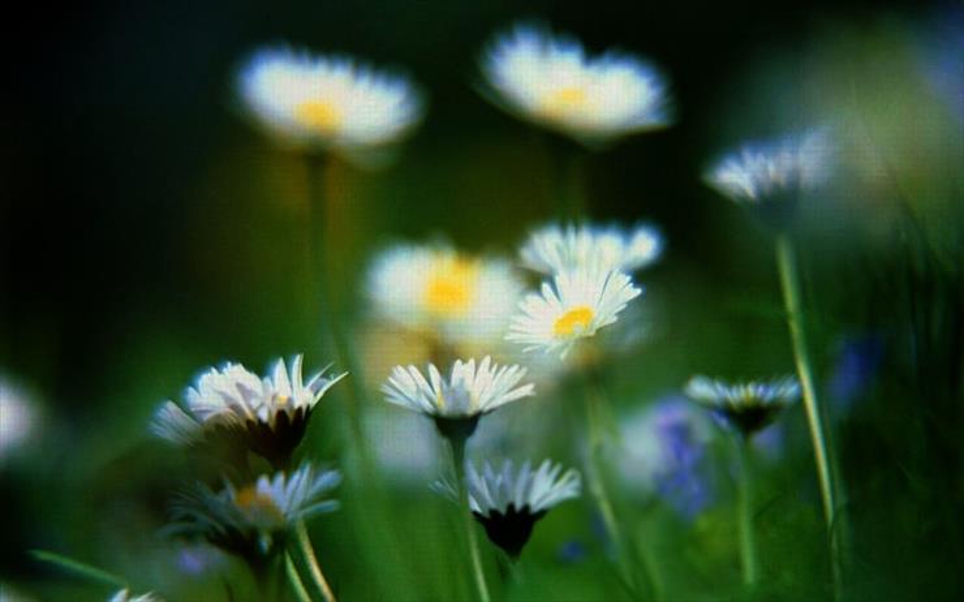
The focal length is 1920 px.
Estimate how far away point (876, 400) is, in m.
0.320
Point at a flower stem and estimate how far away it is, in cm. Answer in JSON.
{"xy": [810, 398], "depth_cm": 27.3}
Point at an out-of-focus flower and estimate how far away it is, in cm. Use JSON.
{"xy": [246, 409], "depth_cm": 25.0}
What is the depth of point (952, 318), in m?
0.306
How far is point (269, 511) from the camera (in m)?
0.242
